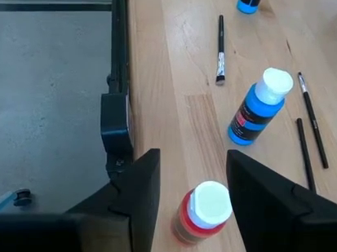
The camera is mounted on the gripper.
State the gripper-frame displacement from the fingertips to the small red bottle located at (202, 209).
8 mm right, 55 mm down, 36 mm forward
